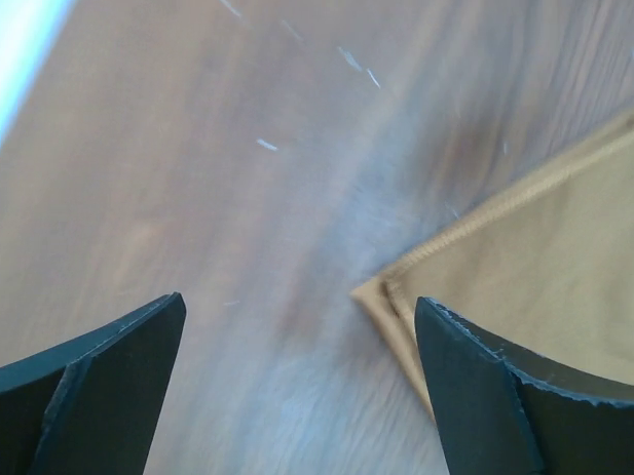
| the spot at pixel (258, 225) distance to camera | 26.4 centimetres |
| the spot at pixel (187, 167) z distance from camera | 27.7 centimetres |
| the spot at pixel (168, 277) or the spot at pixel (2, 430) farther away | The spot at pixel (168, 277) |
